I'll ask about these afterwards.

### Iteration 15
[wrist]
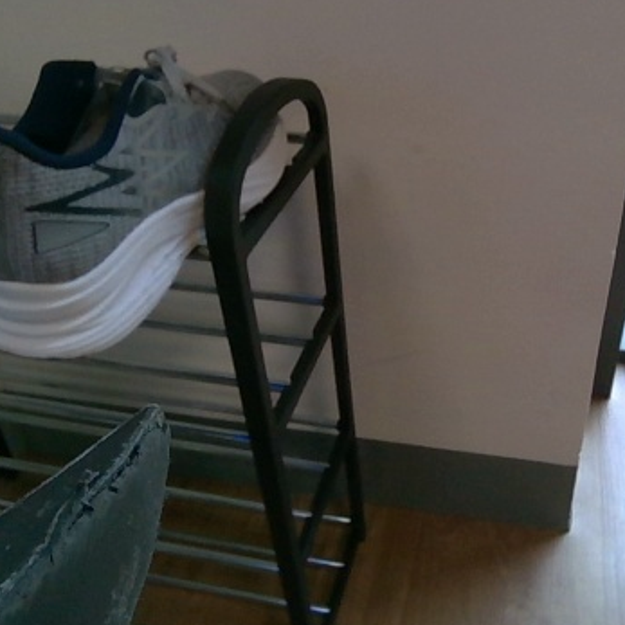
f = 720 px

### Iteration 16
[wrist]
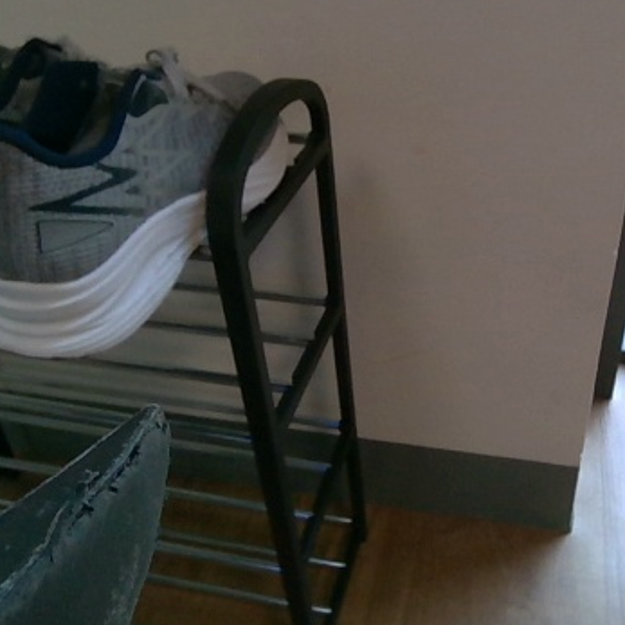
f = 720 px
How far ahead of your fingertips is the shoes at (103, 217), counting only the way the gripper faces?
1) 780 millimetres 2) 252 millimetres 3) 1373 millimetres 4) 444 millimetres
2)
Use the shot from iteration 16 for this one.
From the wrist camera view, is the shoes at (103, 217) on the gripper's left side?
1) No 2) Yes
2)
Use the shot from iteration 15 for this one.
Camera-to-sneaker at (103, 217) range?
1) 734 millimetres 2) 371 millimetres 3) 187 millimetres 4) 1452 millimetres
2)
